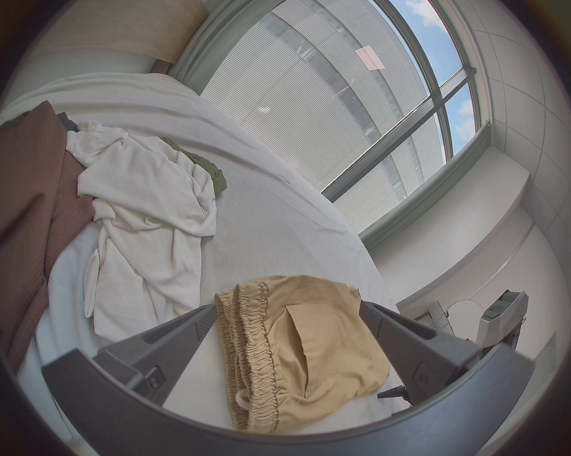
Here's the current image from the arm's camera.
Input: Tell me how far into the scene point (x=401, y=132) sits, measured from the camera.
Output: 102.9 cm, roughly.
Input: Guess how far point (x=260, y=174) is from the lens.
Output: About 50.2 cm.
Input: Point (x=222, y=335) or point (x=389, y=204): which one is farther away from the camera?
Output: Point (x=389, y=204), by depth.
Input: the depth at point (x=162, y=124)?
Output: I'd estimate 26.3 cm.
Input: dist point (x=227, y=329) to point (x=222, y=335)?
Output: I'd say 0.8 cm.
Input: I'd like the distance from the camera to point (x=357, y=333).
Output: That's 27.1 cm.
Input: Tell me how far into the scene point (x=227, y=329) sits, measured from the camera.
Output: 14.3 cm or so.
